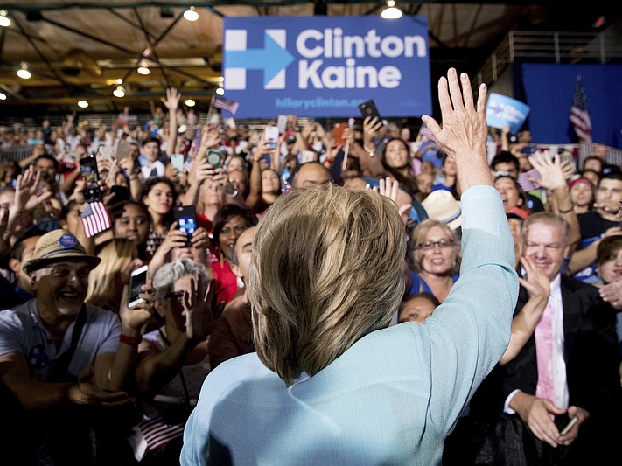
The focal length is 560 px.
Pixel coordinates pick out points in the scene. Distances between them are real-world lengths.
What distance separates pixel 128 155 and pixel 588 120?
32.4 ft

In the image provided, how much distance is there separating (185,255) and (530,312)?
2.05 meters

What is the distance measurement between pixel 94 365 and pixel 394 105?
5267 millimetres

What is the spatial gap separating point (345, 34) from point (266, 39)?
1018 millimetres

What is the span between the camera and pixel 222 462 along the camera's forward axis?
1.12m

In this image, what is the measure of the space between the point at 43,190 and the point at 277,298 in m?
4.46

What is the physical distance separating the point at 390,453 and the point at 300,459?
0.17 meters

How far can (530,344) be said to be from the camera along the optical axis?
2.85 meters

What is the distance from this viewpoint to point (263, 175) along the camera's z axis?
531 cm

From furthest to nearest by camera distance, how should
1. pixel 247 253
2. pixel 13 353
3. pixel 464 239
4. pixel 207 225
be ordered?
1. pixel 207 225
2. pixel 247 253
3. pixel 13 353
4. pixel 464 239

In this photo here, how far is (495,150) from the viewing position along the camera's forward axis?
790cm

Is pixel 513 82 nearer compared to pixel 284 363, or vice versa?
pixel 284 363

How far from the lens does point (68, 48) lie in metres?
20.5

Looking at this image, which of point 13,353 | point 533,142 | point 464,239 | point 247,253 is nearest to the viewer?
point 464,239

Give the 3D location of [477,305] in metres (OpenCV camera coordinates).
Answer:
(0.33, 0.14, 1.11)

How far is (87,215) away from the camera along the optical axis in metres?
3.74

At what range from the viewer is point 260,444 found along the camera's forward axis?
1077 millimetres

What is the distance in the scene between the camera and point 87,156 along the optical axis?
4.22 metres

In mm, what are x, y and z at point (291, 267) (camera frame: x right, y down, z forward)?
(-38, 68, 1123)

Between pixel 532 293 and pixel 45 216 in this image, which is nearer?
pixel 532 293

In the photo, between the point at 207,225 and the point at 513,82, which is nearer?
the point at 207,225

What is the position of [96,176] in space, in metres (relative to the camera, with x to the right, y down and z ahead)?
(-1.52, -0.40, 3.98)

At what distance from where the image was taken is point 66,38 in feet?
63.4
